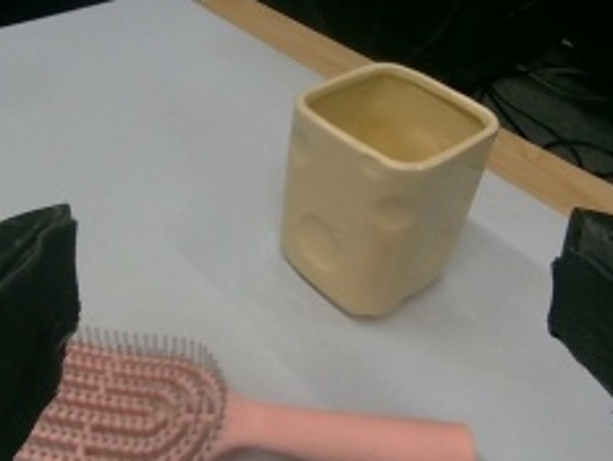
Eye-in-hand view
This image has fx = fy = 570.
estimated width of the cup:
95 millimetres
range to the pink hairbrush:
254 millimetres
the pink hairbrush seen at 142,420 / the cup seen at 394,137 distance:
202 millimetres
